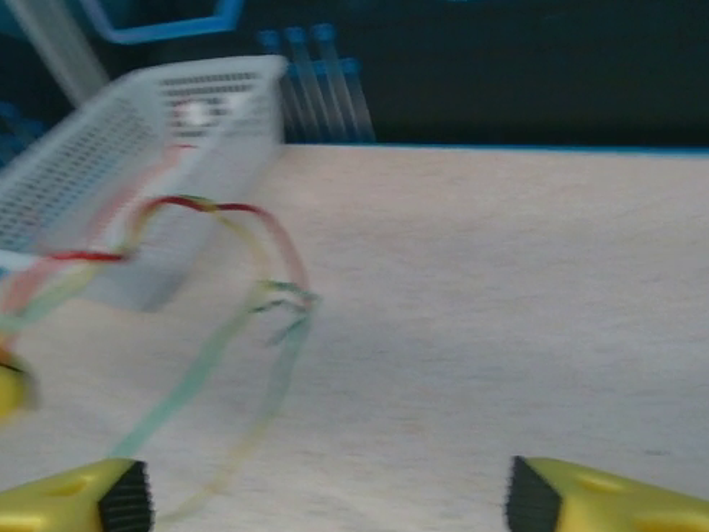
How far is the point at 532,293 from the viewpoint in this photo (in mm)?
432

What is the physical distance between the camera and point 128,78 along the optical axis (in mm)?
725

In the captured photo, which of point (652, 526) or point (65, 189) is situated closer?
point (652, 526)

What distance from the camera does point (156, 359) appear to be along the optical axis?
487 mm

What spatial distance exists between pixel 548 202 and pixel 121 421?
15.88 inches

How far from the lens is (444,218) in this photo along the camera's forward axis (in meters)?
0.52

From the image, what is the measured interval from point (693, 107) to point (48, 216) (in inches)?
26.16

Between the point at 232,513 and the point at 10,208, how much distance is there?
0.45m

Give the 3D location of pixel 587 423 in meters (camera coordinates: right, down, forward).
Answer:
(0.141, 0.096, 0.348)

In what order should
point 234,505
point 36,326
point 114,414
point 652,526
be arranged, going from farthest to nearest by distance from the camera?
1. point 36,326
2. point 114,414
3. point 234,505
4. point 652,526

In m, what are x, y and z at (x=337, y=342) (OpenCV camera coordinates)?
(-0.014, 0.060, 0.446)

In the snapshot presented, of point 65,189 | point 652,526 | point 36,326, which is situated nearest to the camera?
point 652,526

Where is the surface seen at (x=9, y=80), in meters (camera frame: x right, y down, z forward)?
(-0.458, -0.247, 0.720)

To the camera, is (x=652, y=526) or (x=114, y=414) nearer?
(x=652, y=526)

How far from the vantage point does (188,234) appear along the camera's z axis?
552 mm

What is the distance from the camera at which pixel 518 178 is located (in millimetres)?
533

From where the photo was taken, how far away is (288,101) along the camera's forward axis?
0.68 metres

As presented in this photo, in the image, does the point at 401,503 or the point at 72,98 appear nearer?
the point at 401,503

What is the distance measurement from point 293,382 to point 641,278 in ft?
0.87

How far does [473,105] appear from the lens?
580mm

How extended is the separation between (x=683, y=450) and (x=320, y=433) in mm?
219

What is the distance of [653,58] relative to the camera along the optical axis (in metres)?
0.48

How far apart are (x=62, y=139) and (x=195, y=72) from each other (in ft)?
0.59
